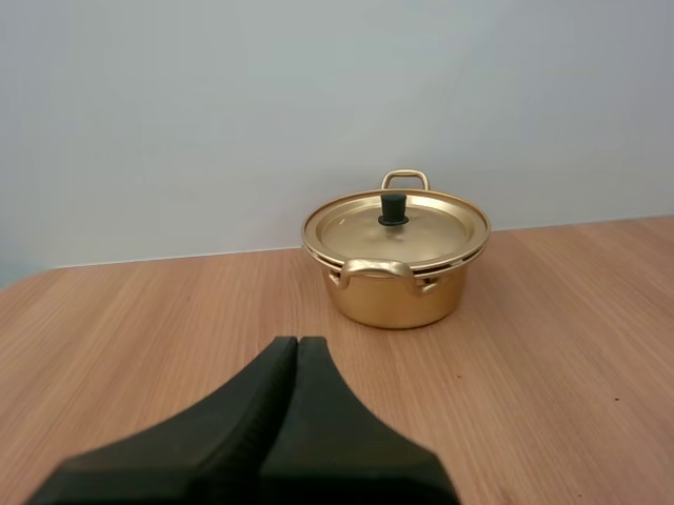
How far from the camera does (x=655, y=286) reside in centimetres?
39.1

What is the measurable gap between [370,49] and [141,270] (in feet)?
1.168

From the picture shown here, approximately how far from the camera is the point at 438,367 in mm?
316

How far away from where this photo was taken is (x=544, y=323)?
0.353 meters

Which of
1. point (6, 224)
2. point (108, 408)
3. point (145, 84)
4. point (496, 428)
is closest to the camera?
point (496, 428)

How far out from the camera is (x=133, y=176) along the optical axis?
45.4 cm

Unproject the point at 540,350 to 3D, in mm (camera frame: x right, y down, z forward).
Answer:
(156, 79, 324)

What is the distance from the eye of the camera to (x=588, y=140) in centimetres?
47.1

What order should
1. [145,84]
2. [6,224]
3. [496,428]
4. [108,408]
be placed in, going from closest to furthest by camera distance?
[496,428], [108,408], [145,84], [6,224]

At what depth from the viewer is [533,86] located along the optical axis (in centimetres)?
43.7

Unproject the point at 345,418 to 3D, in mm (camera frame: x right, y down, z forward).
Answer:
(0, 29, 72)

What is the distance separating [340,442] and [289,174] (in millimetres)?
426

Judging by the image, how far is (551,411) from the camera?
27.3 centimetres

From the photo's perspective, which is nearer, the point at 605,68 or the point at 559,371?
the point at 559,371

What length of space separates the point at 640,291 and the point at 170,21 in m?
0.516

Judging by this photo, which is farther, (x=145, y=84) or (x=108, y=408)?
(x=145, y=84)

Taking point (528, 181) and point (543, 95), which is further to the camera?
point (528, 181)

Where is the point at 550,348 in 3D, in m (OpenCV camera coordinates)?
(0.164, 0.078, 0.325)

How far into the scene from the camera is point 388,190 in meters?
0.447

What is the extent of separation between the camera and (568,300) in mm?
381

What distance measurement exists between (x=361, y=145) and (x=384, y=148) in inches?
1.04

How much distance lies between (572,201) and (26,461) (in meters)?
0.583

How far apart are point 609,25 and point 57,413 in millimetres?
606
